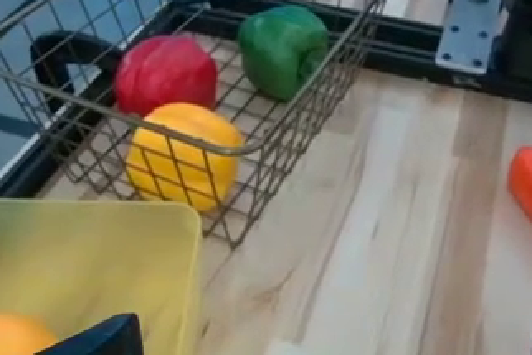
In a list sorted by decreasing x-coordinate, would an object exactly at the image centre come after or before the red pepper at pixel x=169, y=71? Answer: before
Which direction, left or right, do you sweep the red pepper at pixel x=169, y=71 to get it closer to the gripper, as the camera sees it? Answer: right
